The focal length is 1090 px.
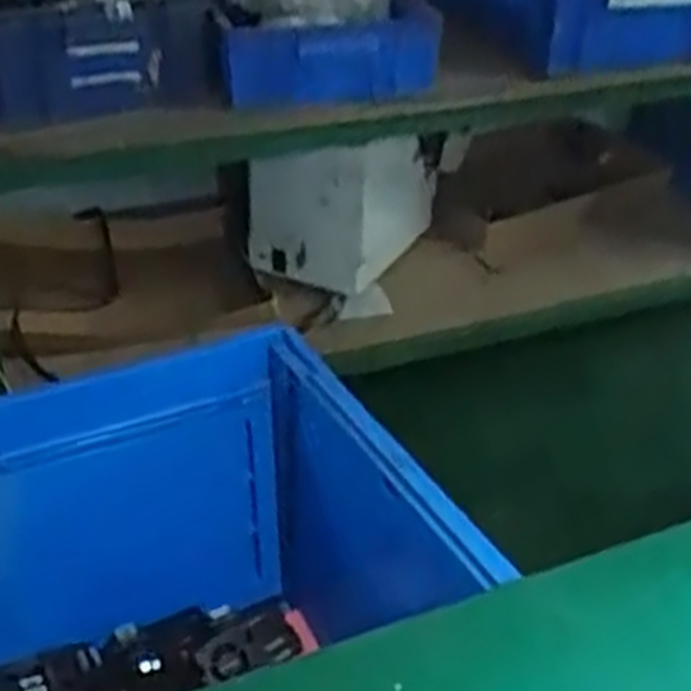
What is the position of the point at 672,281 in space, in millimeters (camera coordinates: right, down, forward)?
(605, -116, 2028)

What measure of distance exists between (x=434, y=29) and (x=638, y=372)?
0.837m

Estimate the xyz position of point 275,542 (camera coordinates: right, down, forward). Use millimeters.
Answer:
(-68, 192, 1053)

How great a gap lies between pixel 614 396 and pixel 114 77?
1134 millimetres

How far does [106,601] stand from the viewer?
3.235 feet

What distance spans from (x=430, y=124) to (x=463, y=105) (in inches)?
2.39

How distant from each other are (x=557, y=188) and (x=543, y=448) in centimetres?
63.1

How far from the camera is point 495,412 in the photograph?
204.4 centimetres

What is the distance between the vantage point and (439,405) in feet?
6.548

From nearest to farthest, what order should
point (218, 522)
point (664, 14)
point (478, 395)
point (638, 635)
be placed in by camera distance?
point (638, 635), point (218, 522), point (664, 14), point (478, 395)

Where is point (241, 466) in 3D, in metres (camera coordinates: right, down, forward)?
(-0.096, 0.112, 1.002)

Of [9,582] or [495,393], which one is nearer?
[9,582]

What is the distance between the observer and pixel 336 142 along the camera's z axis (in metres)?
1.709

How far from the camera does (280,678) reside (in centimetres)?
46.2

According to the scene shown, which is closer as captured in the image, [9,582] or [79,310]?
[9,582]

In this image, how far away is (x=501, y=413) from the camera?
205.5cm

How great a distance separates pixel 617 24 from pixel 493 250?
0.555 m

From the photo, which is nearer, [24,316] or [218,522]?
[218,522]

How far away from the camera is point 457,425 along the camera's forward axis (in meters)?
2.034

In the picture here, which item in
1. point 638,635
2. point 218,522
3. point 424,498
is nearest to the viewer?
point 638,635

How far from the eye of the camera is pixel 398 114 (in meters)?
1.681

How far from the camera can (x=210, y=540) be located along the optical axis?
1.014 meters

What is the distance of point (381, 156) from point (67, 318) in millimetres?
574
